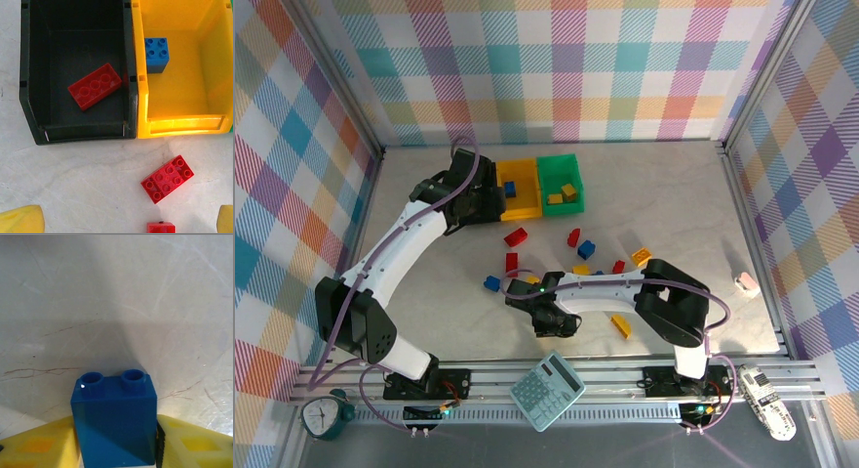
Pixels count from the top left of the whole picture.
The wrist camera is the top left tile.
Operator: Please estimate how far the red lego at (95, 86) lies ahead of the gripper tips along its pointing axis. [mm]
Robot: 217 mm
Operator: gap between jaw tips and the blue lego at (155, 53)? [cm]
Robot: 23.5 cm
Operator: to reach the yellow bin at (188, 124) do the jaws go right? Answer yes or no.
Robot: Yes
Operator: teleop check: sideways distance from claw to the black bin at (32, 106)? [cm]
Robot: 10.1 cm left
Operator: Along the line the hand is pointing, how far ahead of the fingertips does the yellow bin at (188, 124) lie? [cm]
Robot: 17.8 cm
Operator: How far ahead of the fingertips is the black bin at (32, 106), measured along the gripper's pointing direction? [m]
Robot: 0.149 m
